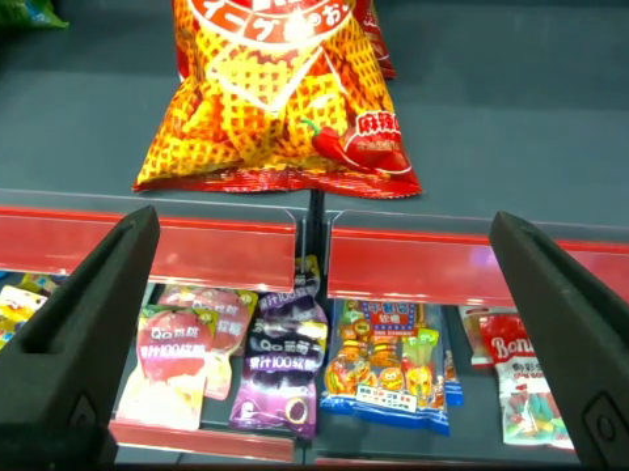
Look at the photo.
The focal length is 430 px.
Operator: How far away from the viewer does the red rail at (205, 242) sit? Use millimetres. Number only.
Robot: 231
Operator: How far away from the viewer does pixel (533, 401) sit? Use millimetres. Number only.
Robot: 554
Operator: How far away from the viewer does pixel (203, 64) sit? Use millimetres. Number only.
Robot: 200
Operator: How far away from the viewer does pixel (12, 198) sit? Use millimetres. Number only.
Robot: 236
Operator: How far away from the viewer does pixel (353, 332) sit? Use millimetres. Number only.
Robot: 588
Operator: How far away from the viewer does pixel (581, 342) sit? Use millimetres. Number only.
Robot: 88
